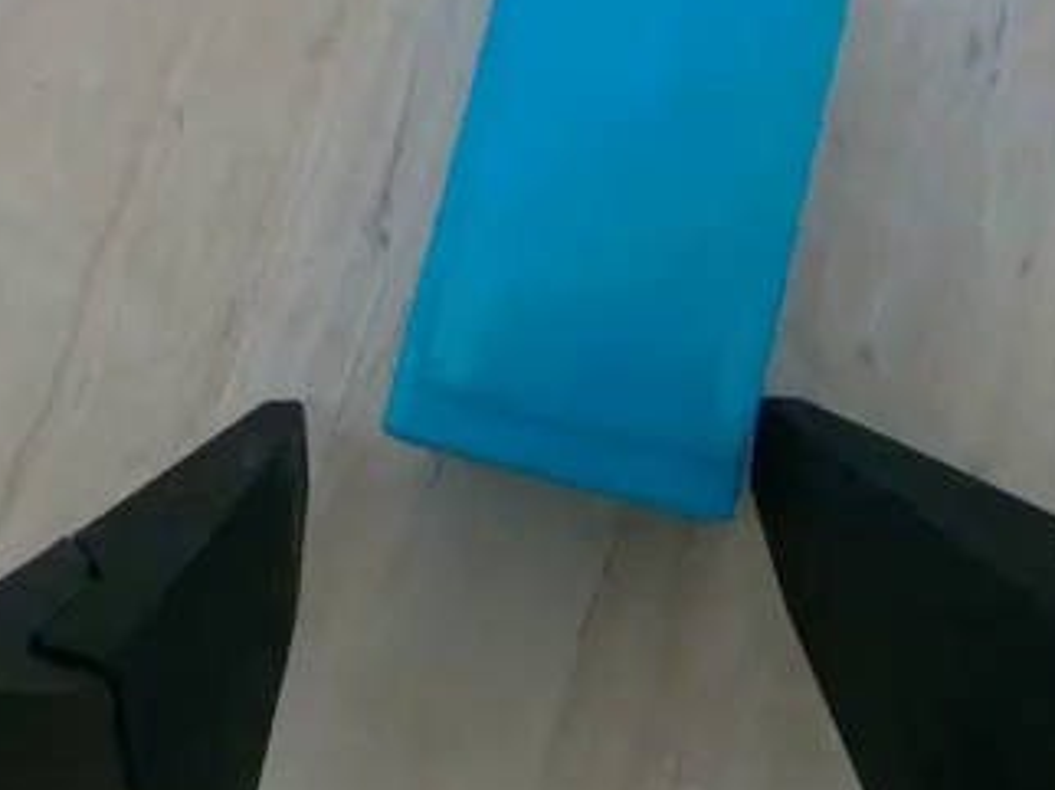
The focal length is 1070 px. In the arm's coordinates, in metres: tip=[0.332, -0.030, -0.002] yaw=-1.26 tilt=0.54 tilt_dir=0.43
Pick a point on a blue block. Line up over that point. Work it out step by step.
Blue block: pixel (591, 332)
Going straight down, the gripper lands at: (526, 435)
Error right in the image: about 0.006 m
Error up in the image: about 0.010 m
Image right, in the arm's axes = (cos(yaw), sin(yaw)) = (cos(-1.26), sin(-1.26)) = (0.306, -0.952)
Image up, in the arm's axes = (-sin(yaw), cos(yaw)) = (0.952, 0.306)
Move = error right * image right + error up * image up = 0.006 * (0.306, -0.952) + 0.010 * (0.952, 0.306) = (0.011, -0.003) m
Target = tip + move = (0.332, -0.030) + (0.011, -0.003) = (0.343, -0.033) m
Distance to move = sqrt(0.011^2 + (-0.003)^2) = 0.011 m
Lined up before moving (within 0.02 m)? 0.011 < 0.02, so yes
